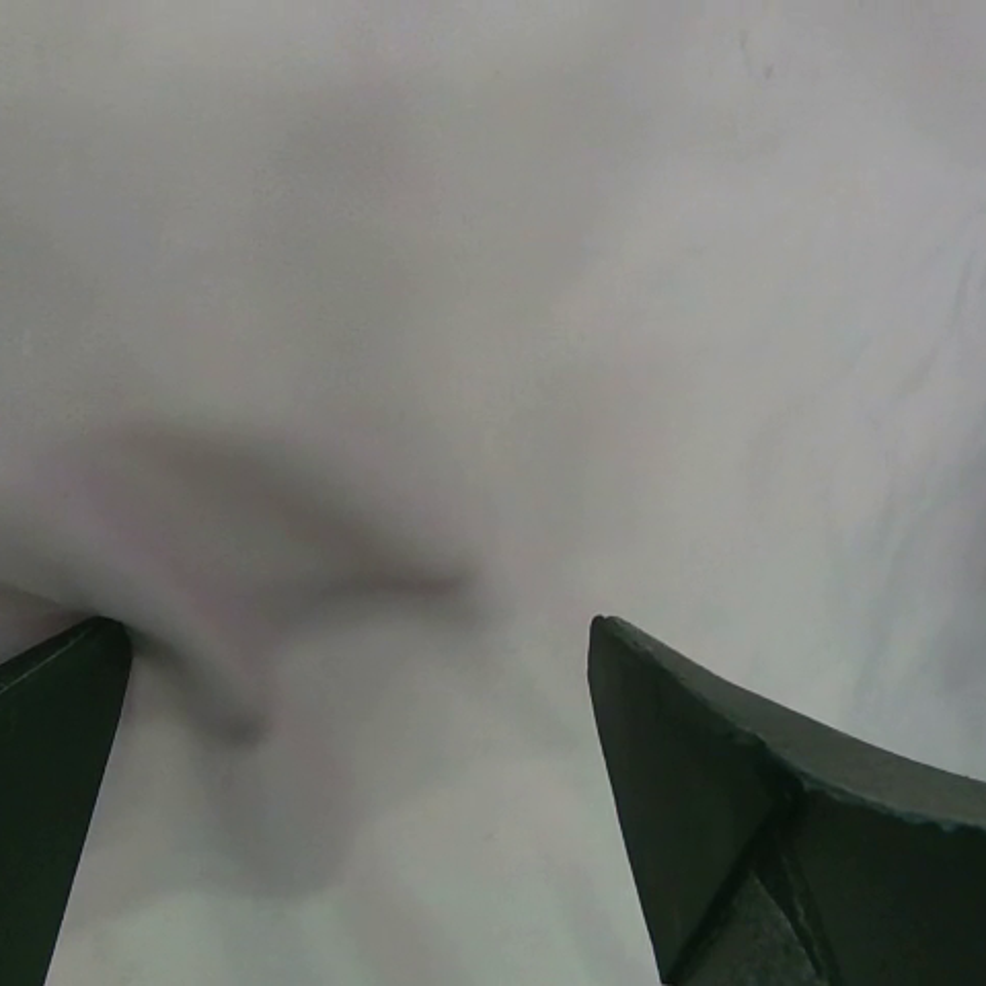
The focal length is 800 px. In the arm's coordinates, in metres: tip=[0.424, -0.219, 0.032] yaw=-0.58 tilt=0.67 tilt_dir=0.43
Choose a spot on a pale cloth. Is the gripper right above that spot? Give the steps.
Pale cloth: at (405, 350)
Where the gripper would land: (318, 591)
Gap right in the image ~ 0.019 m
Gap up in the image ~ 0.049 m
Image right, in the arm's axes = (cos(yaw), sin(yaw)) = (cos(-0.58), sin(-0.58)) = (0.836, -0.548)
Image up, in the arm's axes = (-sin(yaw), cos(yaw)) = (0.548, 0.836)
Move = gap right * image right + gap up * image up = 0.019 * (0.836, -0.548) + 0.049 * (0.548, 0.836) = (0.043, 0.031) m
Goal = tip + move = (0.424, -0.219) + (0.043, 0.031) = (0.467, -0.188) m
Distance to move = sqrt(0.043**2 + 0.031**2) = 0.053 m
Lined up (within 0.02 m)? 0.053 >= 0.02, so no
